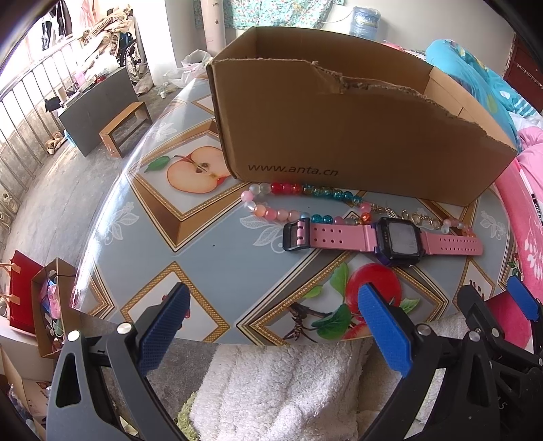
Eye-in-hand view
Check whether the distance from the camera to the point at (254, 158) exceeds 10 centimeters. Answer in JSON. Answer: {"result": true}
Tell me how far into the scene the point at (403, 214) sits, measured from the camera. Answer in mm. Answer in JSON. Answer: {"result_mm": 171}
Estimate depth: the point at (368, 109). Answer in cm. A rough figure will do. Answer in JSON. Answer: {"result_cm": 11}
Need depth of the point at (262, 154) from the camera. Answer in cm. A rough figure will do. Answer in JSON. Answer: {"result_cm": 15}
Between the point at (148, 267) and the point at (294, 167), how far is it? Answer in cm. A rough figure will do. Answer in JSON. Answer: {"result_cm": 14}
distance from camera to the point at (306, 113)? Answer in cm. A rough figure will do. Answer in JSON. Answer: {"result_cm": 12}
